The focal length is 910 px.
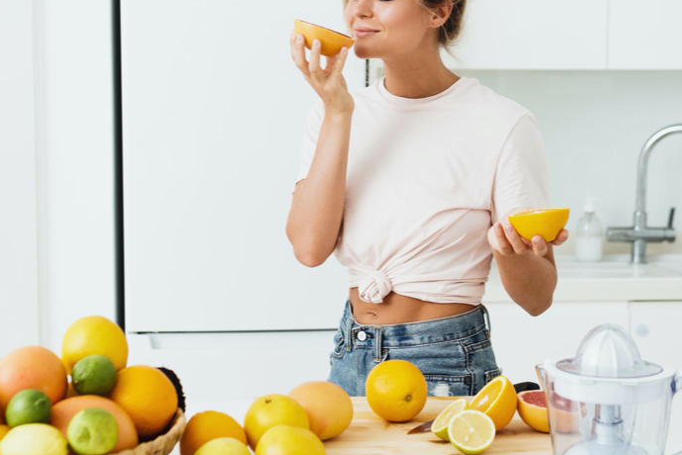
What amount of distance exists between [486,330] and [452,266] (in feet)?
0.48

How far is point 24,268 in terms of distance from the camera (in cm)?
232

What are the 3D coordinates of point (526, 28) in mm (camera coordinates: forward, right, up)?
(2574, 519, 559)

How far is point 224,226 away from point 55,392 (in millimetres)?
1421

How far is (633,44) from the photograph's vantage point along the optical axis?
2621mm

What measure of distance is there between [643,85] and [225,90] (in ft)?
4.86

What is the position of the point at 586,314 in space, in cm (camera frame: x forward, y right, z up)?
(244, 64, -23)

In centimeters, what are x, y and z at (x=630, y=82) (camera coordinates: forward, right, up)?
(302, 94, 47)

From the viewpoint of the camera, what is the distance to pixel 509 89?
9.77 feet

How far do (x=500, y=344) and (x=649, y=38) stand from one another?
978 mm

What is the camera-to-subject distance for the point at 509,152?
149 cm

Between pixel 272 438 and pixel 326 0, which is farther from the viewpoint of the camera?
pixel 326 0

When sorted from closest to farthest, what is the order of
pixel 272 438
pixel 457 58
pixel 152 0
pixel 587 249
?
pixel 272 438
pixel 457 58
pixel 152 0
pixel 587 249

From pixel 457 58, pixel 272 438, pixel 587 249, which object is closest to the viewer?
pixel 272 438

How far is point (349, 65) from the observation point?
234cm

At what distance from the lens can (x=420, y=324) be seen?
1489 millimetres

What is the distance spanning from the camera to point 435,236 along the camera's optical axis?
1.49 m

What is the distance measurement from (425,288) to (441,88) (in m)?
0.36

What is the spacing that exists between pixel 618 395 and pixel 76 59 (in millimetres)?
1781

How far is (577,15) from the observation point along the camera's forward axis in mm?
2580

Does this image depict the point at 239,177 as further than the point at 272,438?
Yes

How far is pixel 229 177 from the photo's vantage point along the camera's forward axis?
90.9 inches
